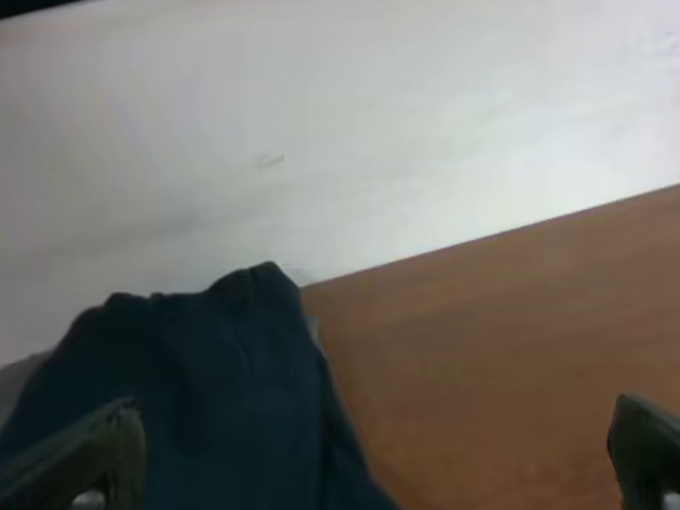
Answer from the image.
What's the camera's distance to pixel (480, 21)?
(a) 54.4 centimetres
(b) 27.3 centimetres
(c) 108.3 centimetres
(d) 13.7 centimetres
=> a
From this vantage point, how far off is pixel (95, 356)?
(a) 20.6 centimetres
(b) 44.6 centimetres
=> b
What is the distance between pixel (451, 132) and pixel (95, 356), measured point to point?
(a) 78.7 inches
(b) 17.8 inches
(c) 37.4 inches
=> b
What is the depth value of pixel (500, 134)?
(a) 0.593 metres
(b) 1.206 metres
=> a
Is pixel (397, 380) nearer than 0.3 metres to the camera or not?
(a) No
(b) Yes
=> a
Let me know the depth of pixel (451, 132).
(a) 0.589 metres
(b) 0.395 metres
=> a
